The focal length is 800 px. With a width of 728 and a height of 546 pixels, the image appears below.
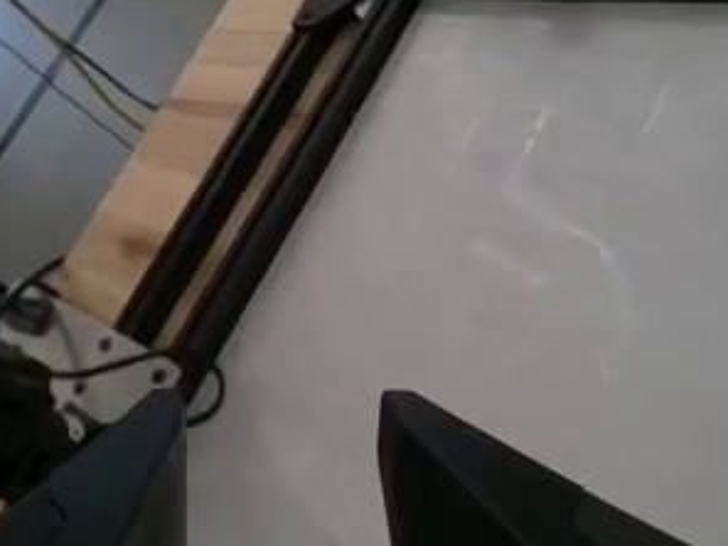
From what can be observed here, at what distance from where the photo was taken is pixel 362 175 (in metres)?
0.476

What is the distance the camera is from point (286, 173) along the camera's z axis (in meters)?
0.487

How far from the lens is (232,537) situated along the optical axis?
1.298 ft

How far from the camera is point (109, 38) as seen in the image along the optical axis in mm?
2398

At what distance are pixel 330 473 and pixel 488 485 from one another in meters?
0.322

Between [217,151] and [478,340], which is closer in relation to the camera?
[478,340]

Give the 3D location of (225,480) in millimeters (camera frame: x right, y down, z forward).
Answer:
(-74, 110, 414)

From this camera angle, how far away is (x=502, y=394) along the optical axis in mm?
376

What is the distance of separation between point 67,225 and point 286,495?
1.809 m

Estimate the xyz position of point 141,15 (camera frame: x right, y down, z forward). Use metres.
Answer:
(-0.683, -0.790, 2.373)

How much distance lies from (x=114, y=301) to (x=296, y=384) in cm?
15.2

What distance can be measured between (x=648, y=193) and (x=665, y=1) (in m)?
0.115

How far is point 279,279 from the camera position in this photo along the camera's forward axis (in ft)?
1.531

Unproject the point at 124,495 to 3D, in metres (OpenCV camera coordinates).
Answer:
(-0.022, 0.020, 0.069)

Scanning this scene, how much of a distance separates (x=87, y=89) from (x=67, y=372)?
2.051 metres

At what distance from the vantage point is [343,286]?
44.4 cm

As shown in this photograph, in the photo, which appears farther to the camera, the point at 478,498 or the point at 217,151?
the point at 217,151

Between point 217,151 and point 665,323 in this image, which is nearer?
point 665,323

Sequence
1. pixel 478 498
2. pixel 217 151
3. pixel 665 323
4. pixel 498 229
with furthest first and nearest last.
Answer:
pixel 217 151 > pixel 498 229 > pixel 665 323 > pixel 478 498

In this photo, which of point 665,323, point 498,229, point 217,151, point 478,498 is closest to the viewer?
point 478,498

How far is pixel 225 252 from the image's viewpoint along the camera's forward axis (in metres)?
0.480

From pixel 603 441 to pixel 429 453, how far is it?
0.277 meters

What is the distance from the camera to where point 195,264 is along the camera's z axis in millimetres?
489
